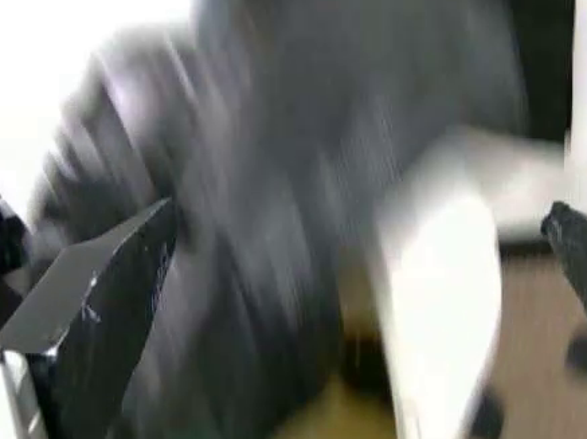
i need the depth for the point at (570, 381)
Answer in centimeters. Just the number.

50.9

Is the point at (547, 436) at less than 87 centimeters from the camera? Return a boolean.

True

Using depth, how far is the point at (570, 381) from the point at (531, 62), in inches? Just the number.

11.7

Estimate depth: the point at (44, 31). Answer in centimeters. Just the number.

57.3

